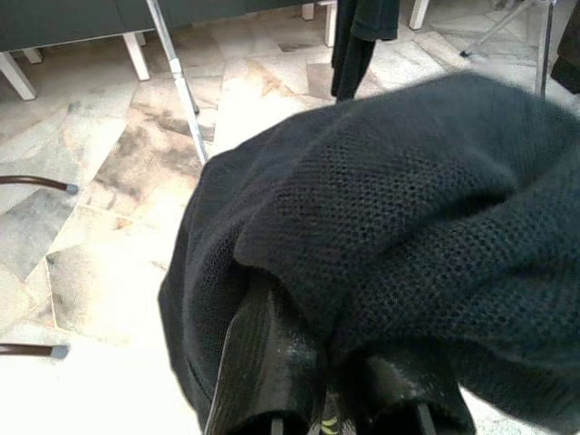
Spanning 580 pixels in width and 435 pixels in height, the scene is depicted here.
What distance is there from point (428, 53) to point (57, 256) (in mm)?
1446

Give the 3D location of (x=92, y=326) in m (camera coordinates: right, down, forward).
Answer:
(-0.452, 0.243, 0.806)

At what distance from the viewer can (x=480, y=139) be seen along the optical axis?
0.075 metres

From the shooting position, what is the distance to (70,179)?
3.453 ft

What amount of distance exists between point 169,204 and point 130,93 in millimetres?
558

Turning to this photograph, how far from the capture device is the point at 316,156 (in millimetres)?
63

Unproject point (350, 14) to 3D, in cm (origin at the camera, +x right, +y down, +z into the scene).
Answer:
(13.1, -49.0, 87.3)

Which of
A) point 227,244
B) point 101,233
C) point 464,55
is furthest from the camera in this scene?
point 464,55

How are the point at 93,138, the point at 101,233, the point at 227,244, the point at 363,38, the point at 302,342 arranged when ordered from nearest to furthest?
the point at 302,342, the point at 227,244, the point at 363,38, the point at 101,233, the point at 93,138

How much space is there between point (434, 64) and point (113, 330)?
1.377 m

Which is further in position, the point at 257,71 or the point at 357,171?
the point at 257,71

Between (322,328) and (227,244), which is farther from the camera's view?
(227,244)

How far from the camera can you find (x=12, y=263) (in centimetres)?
89.4

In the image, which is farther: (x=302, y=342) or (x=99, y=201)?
(x=99, y=201)

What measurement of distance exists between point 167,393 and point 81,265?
394 millimetres

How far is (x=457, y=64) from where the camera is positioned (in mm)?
1388

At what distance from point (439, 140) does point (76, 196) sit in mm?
1148

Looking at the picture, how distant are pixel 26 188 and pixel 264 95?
788 mm

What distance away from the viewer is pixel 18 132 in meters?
1.169

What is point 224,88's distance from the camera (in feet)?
4.327

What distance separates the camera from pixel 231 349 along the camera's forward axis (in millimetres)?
58

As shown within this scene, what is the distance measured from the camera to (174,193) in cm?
102.5

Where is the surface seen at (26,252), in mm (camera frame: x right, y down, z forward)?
(-680, 87, 912)
